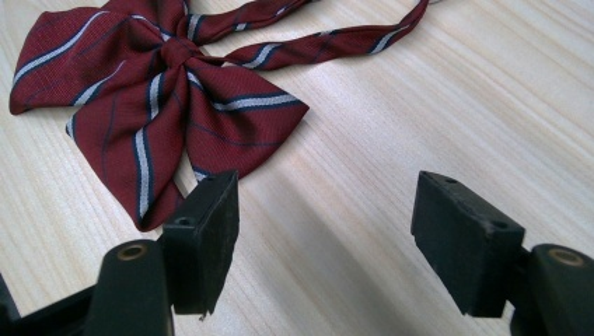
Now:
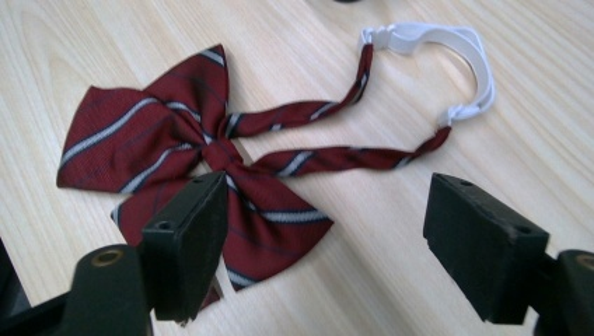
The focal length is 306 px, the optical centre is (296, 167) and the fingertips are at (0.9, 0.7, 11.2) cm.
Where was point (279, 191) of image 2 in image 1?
[245, 76]
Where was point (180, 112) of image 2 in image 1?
[137, 19]
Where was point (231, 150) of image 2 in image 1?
[193, 47]
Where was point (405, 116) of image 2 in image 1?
[380, 4]
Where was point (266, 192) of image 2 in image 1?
[232, 80]
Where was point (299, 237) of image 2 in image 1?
[271, 126]
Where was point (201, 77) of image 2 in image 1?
out of view
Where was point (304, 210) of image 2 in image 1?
[275, 95]
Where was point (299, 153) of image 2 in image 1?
[265, 45]
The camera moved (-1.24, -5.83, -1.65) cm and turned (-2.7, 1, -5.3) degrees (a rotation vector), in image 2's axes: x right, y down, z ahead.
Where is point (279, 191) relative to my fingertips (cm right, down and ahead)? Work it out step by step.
Match in image 1: (245, 76)
Lens distortion: small
Without the rotation = (245, 76) rotated by (2.7, -1, 5.3) degrees = (248, 55)
Shift in y = 55 - 191 = -136 px
Pixels from centre = 55 - 167 = -112 px
Depth = (focal length · move down - pixels from centre · move ahead) / shift = (306 · (-5.83) - (-112) · (-1.65)) / (-136) = (-1783.98 - 184.8) / (-136) = -1968.78 / (-136) = 14.5 cm
Right of the camera = (x - centre x) · depth / focal length = (279 - 296) · 14.5 / 306 = -0.8 cm
Down from the camera = (y - centre y) · depth / focal length = (191 - 167) · 14.5 / 306 = 1.1 cm
From the fingertips = (right, down, depth) - fingertips = (-0.8, 1.1, 14.5) - (0.9, 0.7, 11.2) = (-1.7, 0.4, 3.3) cm
Between the fingers? no
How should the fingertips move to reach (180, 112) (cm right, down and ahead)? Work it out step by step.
Match in image 1: (137, 19)
Lens distortion: small
Without the rotation = (137, 19) rotated by (2.7, -1, 5.3) degrees = (142, -16)
Shift in y = -16 - 112 = -128 px
Pixels from centre = -16 - 167 = -183 px
Depth = (focal length · move down - pixels from centre · move ahead) / shift = (306 · (-5.83) - (-183) · (-1.65)) / (-128) = (-1783.98 - 301.95) / (-128) = -2085.93 / (-128) = 16.3 cm
Right of the camera = (x - centre x) · depth / focal length = (180 - 296) · 16.3 / 306 = -6.2 cm
Down from the camera = (y - centre y) · depth / focal length = (112 - 167) · 16.3 / 306 = -2.9 cm
From the fingertips = (right, down, depth) - fingertips = (-6.2, -2.9, 16.3) - (0.9, 0.7, 11.2) = (-7.1, -3.6, 5.1) cm
Between the fingers? no
